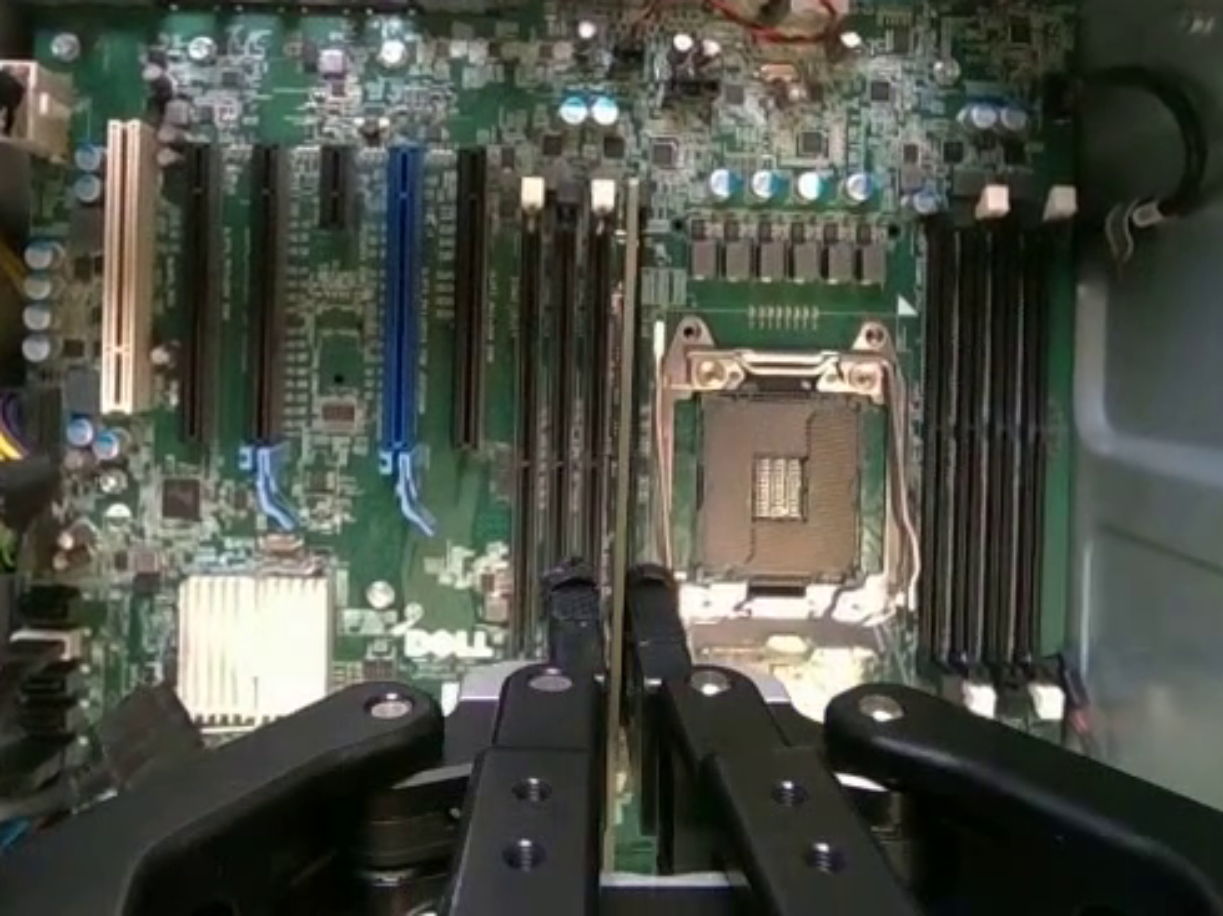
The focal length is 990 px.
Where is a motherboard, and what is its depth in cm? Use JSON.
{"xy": [418, 315], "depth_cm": 30.0}
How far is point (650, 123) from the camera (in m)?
0.302
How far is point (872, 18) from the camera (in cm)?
30.3
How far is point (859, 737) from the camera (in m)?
0.100
